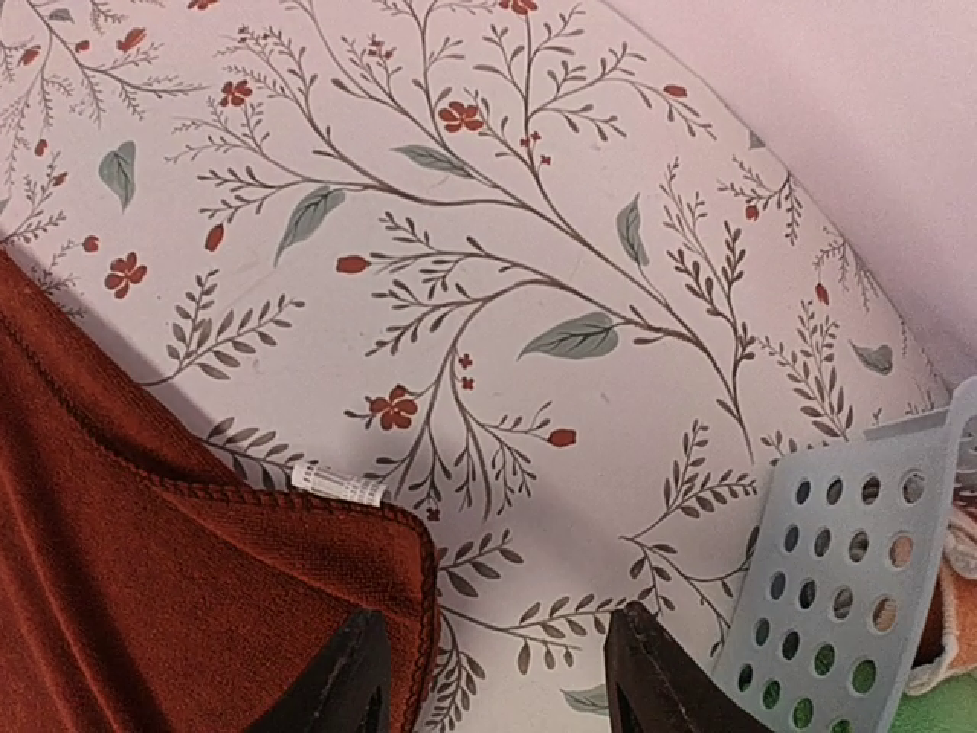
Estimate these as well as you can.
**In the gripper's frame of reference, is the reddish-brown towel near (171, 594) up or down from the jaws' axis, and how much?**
The TCP, moving up or down in the gripper's frame to center on the reddish-brown towel near (171, 594), needs to go 3.2 centimeters down.

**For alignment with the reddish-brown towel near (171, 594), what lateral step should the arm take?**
The lateral shift required before the jaws line up with the reddish-brown towel near (171, 594) is 9.9 centimeters left.

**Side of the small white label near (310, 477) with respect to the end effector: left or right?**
To grasp the small white label near (310, 477), the jaws have to slide left.

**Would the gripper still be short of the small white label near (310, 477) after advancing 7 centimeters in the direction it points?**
Nope.

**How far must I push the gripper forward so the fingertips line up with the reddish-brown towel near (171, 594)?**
The fingertips would draw level with the reddish-brown towel near (171, 594) after a forward move of 2.4 centimeters.

